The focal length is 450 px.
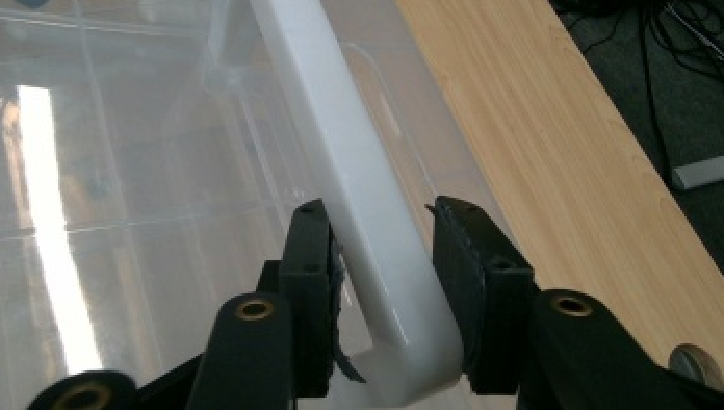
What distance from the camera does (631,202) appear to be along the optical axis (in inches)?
16.79

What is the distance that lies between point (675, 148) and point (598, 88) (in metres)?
1.127

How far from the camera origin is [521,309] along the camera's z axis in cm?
7.5

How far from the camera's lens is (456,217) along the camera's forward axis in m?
0.094

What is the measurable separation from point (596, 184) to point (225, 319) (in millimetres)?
432

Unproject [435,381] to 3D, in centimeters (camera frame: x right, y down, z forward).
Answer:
(1.3, 3.2, 8.2)

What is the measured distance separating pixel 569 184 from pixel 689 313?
14.6cm

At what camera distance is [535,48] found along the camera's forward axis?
0.475 meters

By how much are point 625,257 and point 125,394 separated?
433 mm

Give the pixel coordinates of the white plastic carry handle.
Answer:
(344, 148)

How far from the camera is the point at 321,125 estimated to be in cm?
9.7

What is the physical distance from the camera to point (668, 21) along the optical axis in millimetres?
1585

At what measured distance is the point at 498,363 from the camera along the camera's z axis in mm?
78

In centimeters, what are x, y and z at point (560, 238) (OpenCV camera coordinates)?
(17.0, 2.8, 39.4)

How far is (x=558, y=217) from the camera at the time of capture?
1.318 feet

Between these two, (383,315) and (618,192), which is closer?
(383,315)

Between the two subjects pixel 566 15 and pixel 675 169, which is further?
pixel 566 15

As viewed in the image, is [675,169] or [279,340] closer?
[279,340]
